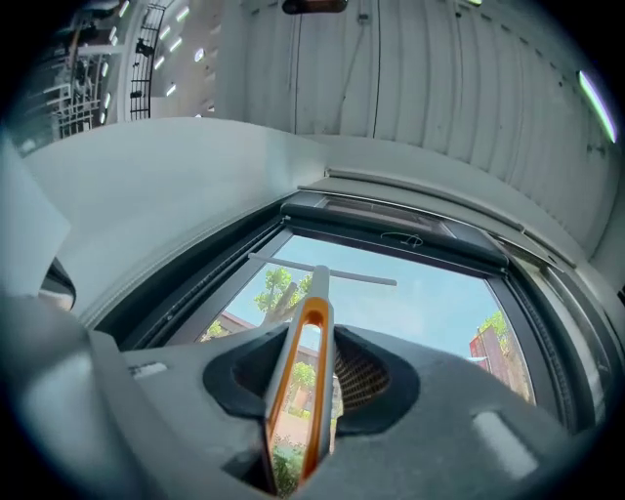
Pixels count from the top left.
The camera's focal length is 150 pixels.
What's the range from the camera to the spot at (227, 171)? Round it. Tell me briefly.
I'd say 28 cm.

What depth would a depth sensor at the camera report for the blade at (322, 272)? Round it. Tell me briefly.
Approximately 14 cm.

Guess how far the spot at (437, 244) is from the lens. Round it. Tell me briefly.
Close to 35 cm.

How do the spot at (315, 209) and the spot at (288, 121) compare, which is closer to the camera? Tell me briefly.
Looks like the spot at (315, 209).

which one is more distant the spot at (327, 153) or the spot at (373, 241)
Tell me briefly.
The spot at (327, 153).

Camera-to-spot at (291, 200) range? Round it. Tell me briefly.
Around 54 cm.

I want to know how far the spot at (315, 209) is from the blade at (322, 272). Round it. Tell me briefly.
I get 35 cm.

